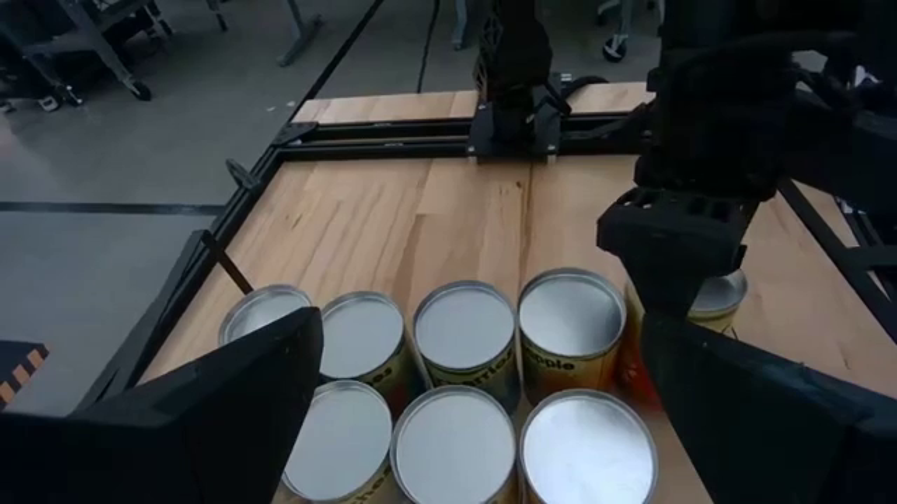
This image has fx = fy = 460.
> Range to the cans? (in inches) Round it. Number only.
12
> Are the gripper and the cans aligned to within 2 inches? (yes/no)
no
